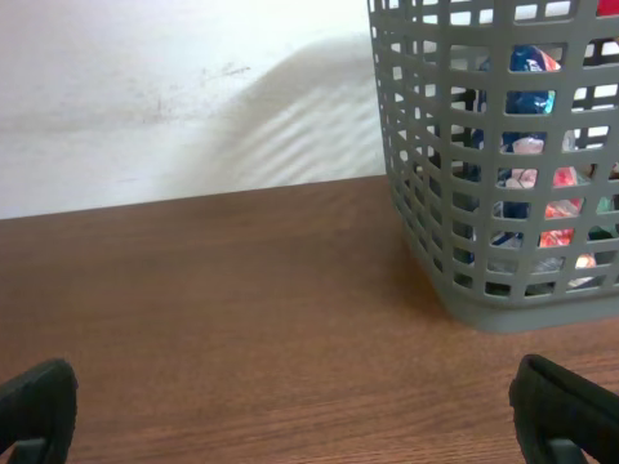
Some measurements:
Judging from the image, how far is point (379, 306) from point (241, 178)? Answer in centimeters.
32.8
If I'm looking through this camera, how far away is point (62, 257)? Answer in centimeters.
50.7
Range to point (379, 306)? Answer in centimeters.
38.1
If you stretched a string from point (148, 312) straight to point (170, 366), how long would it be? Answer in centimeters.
8.1
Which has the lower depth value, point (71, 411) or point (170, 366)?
point (71, 411)
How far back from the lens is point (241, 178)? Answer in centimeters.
62.4
